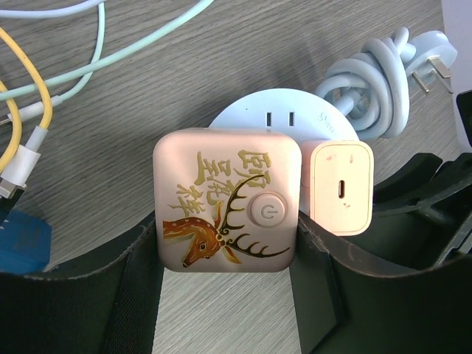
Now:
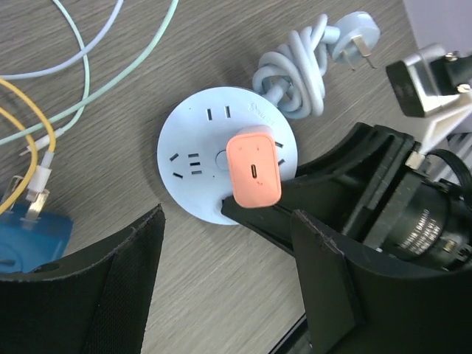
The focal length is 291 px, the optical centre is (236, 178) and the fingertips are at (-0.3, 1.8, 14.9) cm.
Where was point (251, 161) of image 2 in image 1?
[339, 176]
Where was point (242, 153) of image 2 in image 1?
[330, 165]
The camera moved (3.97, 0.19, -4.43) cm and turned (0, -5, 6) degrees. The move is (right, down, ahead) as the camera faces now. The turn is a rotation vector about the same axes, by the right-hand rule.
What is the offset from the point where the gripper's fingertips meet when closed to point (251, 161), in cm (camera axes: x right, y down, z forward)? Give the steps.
In image 1: (339, 176)
Lens distortion: small
Without the rotation = (339, 176) rotated by (0, 5, -6) degrees = (368, 163)
Disparity in x = 368 - 251 = 117 px
Pixels from centre = 368 - 236 = 132 px
Depth = (focal length * move right - pixels from centre * move ahead) / disparity = (291 * 3.97 - 132 * (-4.43)) / 117 = (1155.27 - (-584.76)) / 117 = 1740.03 / 117 = 14.9 cm
Right of the camera = (x - centre x) * depth / focal length = (251 - 236) * 14.9 / 291 = 0.8 cm
Down from the camera = (y - centre y) * depth / focal length = (161 - 178) * 14.9 / 291 = -0.9 cm
Offset = (right, down, depth) - fingertips = (0.8, -0.9, 14.9) - (-0.3, 1.8, 14.9) = (1.1, -2.7, 0.0) cm
Would closing now pinch that exact spot? no
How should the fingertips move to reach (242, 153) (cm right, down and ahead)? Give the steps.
In image 1: (330, 165)
Lens distortion: small
Without the rotation = (330, 165) rotated by (0, 5, -6) degrees = (357, 153)
Disparity in x = 357 - 242 = 115 px
Pixels from centre = 357 - 236 = 121 px
Depth = (focal length * move right - pixels from centre * move ahead) / disparity = (291 * 3.97 - 121 * (-4.43)) / 115 = (1155.27 - (-536.03)) / 115 = 1691.3 / 115 = 14.7 cm
Right of the camera = (x - centre x) * depth / focal length = (242 - 236) * 14.7 / 291 = 0.3 cm
Down from the camera = (y - centre y) * depth / focal length = (153 - 178) * 14.7 / 291 = -1.3 cm
Offset = (right, down, depth) - fingertips = (0.3, -1.3, 14.7) - (-0.3, 1.8, 14.9) = (0.6, -3.1, -0.2) cm
Would closing now pinch that exact spot? no
